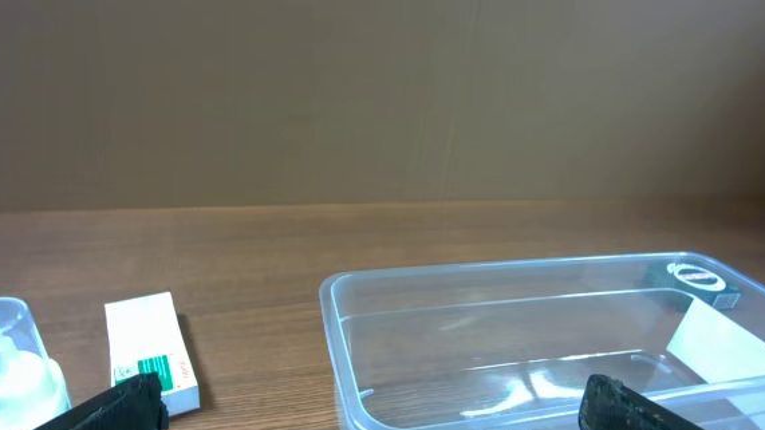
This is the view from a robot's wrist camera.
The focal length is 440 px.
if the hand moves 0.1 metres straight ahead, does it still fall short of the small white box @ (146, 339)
Yep
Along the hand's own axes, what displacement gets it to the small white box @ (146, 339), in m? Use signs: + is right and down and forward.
-0.17, 0.13, 0.18
